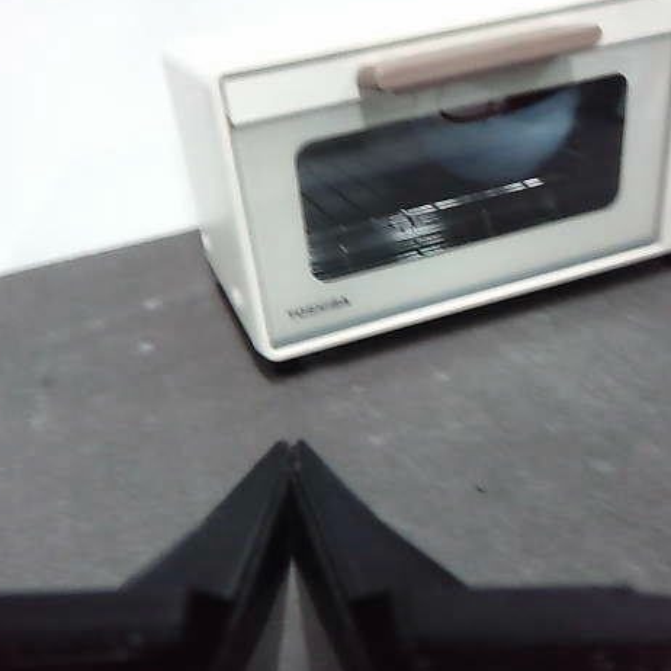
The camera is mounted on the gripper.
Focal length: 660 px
How far sideways, vertically and forward or back is the beige handle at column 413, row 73 from the tool tip?
2.5 inches right, then 3.0 inches up, then 10.2 inches forward
